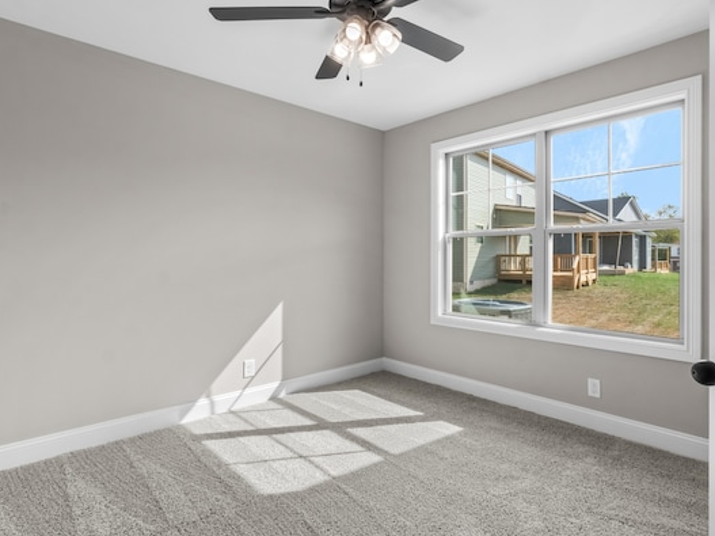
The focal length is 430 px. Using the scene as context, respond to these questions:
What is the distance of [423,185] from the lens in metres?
4.12

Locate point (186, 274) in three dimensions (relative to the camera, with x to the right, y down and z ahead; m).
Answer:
(-1.24, 0.05, 3.15)

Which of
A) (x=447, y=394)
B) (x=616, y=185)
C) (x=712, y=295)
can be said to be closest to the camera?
(x=712, y=295)

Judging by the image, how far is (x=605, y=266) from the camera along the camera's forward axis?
309 cm

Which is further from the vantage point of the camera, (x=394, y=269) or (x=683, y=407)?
(x=394, y=269)

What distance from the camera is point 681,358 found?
2.56 meters

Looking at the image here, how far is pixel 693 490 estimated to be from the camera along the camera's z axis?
2173 mm

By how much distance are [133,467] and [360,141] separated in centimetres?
329

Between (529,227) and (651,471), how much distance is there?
1.85m

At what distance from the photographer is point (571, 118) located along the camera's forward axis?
307cm

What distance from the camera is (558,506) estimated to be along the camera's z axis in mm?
2065

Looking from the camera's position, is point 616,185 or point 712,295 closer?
point 712,295

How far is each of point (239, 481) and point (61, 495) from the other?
867mm

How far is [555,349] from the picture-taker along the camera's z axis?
3.17 m

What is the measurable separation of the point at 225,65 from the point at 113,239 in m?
1.41

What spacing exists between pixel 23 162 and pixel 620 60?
12.4ft

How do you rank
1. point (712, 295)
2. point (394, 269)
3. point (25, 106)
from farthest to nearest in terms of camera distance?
point (394, 269), point (25, 106), point (712, 295)

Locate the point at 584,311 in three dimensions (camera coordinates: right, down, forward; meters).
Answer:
(1.70, 0.32, 3.18)

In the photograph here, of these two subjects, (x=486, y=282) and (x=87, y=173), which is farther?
(x=486, y=282)

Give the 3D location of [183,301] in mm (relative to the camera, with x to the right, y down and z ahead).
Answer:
(-1259, 246, 3140)

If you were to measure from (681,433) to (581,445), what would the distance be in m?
0.57

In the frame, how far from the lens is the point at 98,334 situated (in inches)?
109

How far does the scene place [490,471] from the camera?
2401 mm
